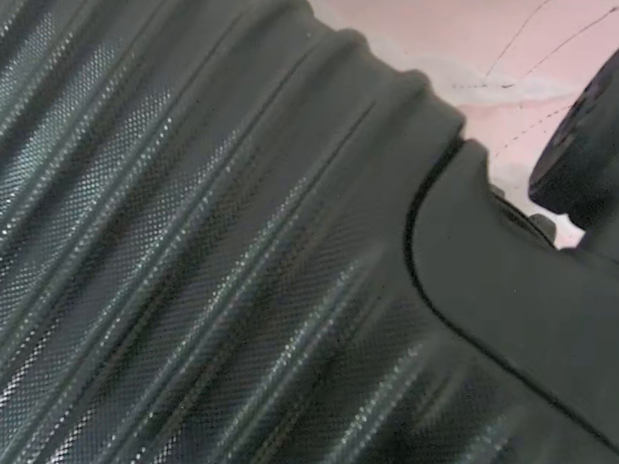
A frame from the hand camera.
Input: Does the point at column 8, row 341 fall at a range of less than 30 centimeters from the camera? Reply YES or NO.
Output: YES
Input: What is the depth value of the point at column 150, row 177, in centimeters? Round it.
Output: 13 centimeters or so.
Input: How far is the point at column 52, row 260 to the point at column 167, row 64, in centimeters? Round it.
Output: I'd say 6 centimeters.
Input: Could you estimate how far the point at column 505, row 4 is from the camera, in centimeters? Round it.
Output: I'd estimate 37 centimeters.
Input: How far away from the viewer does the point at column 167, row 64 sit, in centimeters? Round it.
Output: Close to 13 centimeters.
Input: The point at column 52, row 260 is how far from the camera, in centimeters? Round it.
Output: Roughly 12 centimeters.
